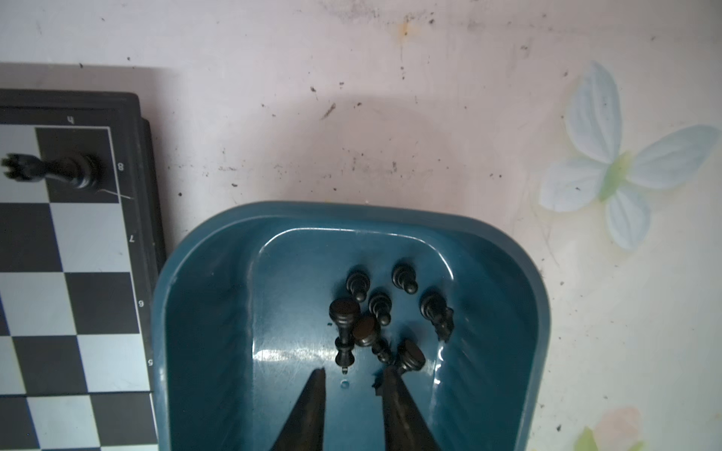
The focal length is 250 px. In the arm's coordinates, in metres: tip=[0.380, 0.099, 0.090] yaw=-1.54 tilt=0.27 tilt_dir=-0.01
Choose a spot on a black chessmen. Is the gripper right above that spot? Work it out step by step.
Black chessmen: pixel (434, 311)
Where the gripper would land: (349, 306)
Gap right in the image ~ 0.053 m
Gap up in the image ~ -0.004 m
Image right, in the arm's axes = (cos(yaw), sin(yaw)) = (cos(-1.54), sin(-1.54)) = (0.031, -1.000)
Image up, in the arm's axes = (-sin(yaw), cos(yaw)) = (1.000, 0.031)
Move = gap right * image right + gap up * image up = 0.053 * (0.031, -1.000) + (-0.004) * (1.000, 0.031) = (-0.002, -0.053) m
Target = tip + move = (0.380, 0.099) + (-0.002, -0.053) = (0.378, 0.046) m
Length of the move = sqrt((-0.002)**2 + (-0.053)**2) = 0.053 m
Lined up (within 0.02 m)? 0.053 >= 0.02, so no
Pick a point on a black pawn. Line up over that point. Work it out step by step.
Black pawn: pixel (404, 274)
Where the gripper would land: (349, 306)
Gap right in the image ~ 0.035 m
Gap up in the image ~ 0.017 m
Image right, in the arm's axes = (cos(yaw), sin(yaw)) = (cos(-1.54), sin(-1.54)) = (0.031, -1.000)
Image up, in the arm's axes = (-sin(yaw), cos(yaw)) = (1.000, 0.031)
Move = gap right * image right + gap up * image up = 0.035 * (0.031, -1.000) + 0.017 * (1.000, 0.031) = (0.018, -0.034) m
Target = tip + move = (0.380, 0.099) + (0.018, -0.034) = (0.398, 0.065) m
Length of the move = sqrt(0.018**2 + (-0.034)**2) = 0.038 m
Lined up to begin with (within 0.02 m)? 0.038 >= 0.02, so no
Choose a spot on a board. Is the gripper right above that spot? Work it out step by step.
Board: pixel (81, 241)
Where the gripper would land: (349, 306)
Gap right in the image ~ -0.145 m
Gap up in the image ~ 0.040 m
Image right, in the arm's axes = (cos(yaw), sin(yaw)) = (cos(-1.54), sin(-1.54)) = (0.031, -1.000)
Image up, in the arm's axes = (-sin(yaw), cos(yaw)) = (1.000, 0.031)
Move = gap right * image right + gap up * image up = -0.145 * (0.031, -1.000) + 0.040 * (1.000, 0.031) = (0.036, 0.146) m
Target = tip + move = (0.380, 0.099) + (0.036, 0.146) = (0.416, 0.245) m
Length of the move = sqrt(0.036**2 + 0.146**2) = 0.150 m
Lined up (within 0.02 m)? 0.150 >= 0.02, so no
